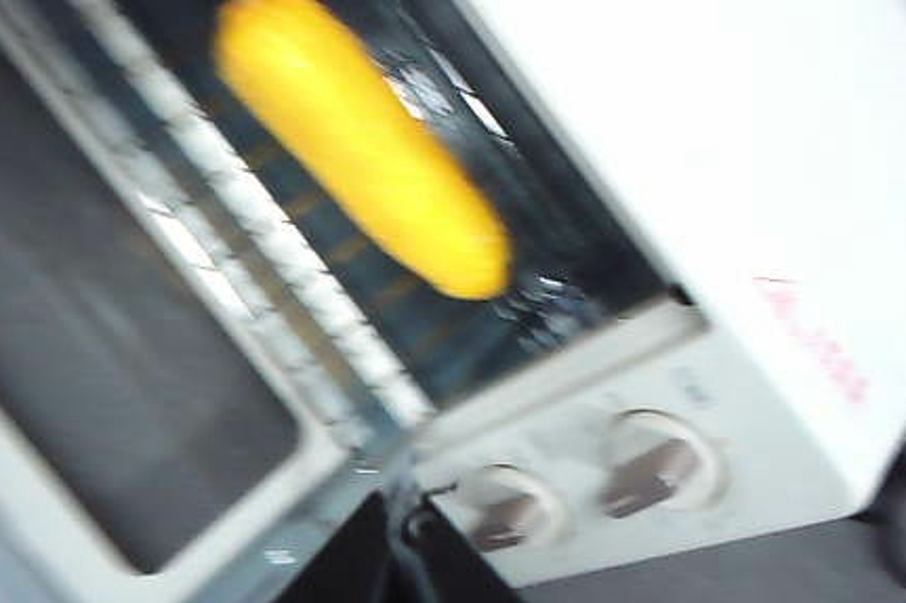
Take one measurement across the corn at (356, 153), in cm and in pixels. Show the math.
Actual size ≈ 4.2 cm
Opposite edges: (321, 186), (406, 108)
Size in pixels = √((406 − 321)² + (186 − 108)²) = 115 px
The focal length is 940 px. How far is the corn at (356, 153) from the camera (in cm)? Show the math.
Depth = focal length × actual size ÷ size in pixels = 940 × 4.2 ÷ 115 = 34.3 cm
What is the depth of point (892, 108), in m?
0.343
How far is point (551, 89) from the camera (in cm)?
25.8
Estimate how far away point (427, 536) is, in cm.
11.3
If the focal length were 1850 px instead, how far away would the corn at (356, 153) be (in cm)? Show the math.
Depth = focal length × actual size ÷ size in pixels = 1850 × 4.2 ÷ 115 = 67.6 cm
